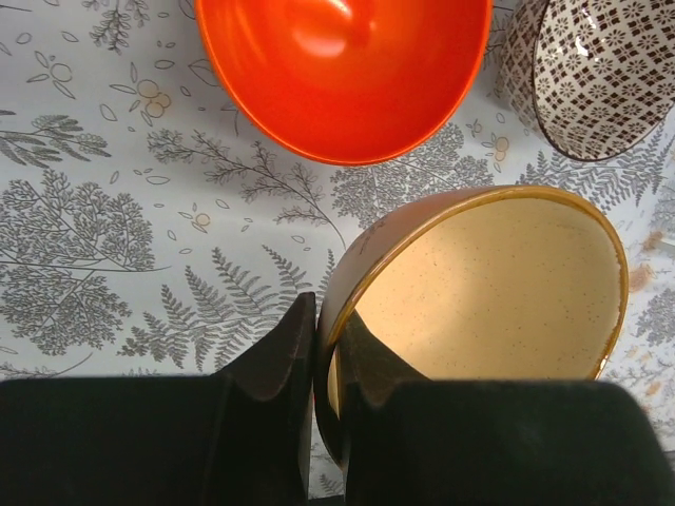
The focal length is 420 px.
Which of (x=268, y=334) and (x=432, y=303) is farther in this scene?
(x=432, y=303)

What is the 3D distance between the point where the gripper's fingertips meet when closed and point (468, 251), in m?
0.062

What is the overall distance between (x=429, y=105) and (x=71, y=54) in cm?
16.3

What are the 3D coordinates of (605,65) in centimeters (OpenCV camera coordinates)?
(17.3, -12.0, 25.6)

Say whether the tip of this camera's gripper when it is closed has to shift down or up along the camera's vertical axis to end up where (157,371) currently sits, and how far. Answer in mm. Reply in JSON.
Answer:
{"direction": "down", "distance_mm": 56}

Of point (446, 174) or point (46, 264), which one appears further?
point (446, 174)

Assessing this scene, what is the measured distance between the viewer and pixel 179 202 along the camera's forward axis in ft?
0.747

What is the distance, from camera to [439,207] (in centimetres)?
11.1

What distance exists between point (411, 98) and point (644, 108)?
0.542 feet

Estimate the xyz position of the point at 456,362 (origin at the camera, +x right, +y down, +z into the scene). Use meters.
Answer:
(0.056, 0.046, 0.182)

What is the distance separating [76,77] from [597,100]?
0.295 meters

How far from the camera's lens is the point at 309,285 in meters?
0.275

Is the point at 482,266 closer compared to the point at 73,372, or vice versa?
the point at 482,266

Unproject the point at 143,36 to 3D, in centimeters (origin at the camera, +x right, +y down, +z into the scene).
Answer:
(-8.7, -10.4, 19.2)

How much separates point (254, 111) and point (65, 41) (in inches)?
4.31

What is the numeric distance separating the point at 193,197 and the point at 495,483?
0.223m

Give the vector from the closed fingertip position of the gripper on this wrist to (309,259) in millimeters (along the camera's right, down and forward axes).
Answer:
(-11, -16, 118)

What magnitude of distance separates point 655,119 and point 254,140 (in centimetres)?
23.0

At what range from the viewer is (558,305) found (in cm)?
15.4

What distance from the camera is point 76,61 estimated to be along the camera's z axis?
0.188 meters

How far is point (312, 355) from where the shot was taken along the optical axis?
115mm

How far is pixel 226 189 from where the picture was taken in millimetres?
233

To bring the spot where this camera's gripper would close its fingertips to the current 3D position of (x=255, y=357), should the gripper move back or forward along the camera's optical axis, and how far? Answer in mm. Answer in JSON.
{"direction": "back", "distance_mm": 60}

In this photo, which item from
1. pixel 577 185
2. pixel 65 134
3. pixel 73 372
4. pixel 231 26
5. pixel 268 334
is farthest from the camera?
pixel 577 185

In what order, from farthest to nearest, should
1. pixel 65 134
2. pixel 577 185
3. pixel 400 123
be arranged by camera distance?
pixel 577 185
pixel 65 134
pixel 400 123

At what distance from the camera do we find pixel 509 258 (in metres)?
0.156

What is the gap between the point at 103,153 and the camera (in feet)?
0.677
